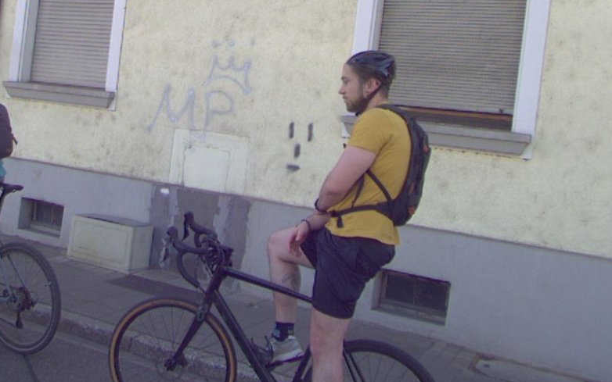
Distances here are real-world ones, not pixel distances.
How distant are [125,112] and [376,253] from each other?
4.82 m

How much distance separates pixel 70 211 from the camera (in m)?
7.99

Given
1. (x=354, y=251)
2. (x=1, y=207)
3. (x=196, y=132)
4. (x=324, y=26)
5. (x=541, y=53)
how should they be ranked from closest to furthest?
(x=354, y=251) < (x=1, y=207) < (x=541, y=53) < (x=324, y=26) < (x=196, y=132)

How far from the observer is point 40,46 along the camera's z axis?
843 cm

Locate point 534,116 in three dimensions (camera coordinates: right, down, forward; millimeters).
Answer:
(1745, -577, 6482)

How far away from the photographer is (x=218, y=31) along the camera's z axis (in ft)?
24.3

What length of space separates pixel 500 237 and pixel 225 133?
2586 mm

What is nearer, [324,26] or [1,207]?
[1,207]

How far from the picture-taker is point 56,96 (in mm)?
8022

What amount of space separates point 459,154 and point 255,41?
6.93 feet

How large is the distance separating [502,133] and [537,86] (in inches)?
17.1

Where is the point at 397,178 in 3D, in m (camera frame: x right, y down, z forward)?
(0.39, -0.06, 3.62)

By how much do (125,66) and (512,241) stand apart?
4.01 metres

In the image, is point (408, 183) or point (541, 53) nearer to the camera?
point (408, 183)

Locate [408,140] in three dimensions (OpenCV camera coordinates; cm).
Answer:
(44, -22, 363)

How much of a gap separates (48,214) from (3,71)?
170cm

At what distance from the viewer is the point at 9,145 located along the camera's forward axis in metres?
4.73

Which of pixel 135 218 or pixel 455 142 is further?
pixel 135 218

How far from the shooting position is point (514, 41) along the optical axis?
667 cm

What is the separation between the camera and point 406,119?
3704 mm

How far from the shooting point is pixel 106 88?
26.4 feet

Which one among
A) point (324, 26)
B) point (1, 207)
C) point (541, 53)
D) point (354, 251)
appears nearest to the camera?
point (354, 251)

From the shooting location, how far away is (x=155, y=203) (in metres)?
7.60
